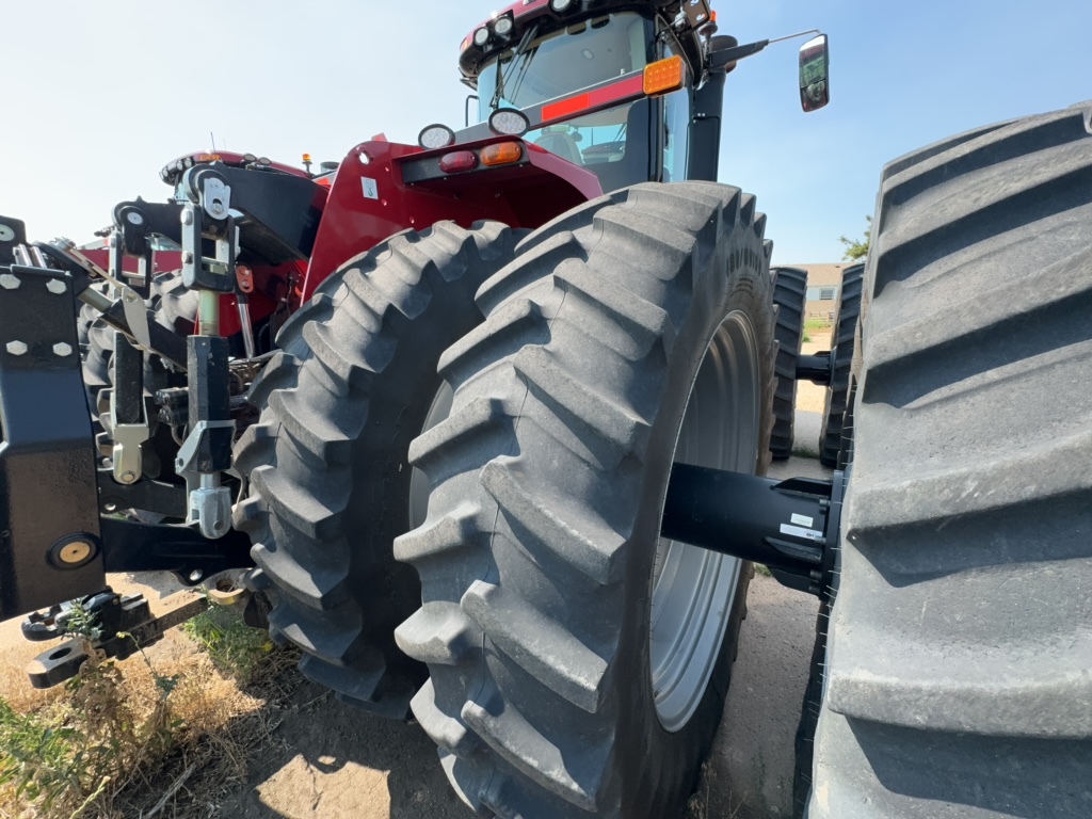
Prompt: What's the span of the lift link @ column 208, row 351 along its longest direction? [m]
Response: 0.91 m.

Prompt: Judging from the image, how far is the lift link @ column 208, row 351 from the wheel rim @ column 694, row 567? [m]
Response: 1.57 m.

Prompt: Please, the length of the wheel rim @ column 694, row 567? [m]
Response: 1.33 m.

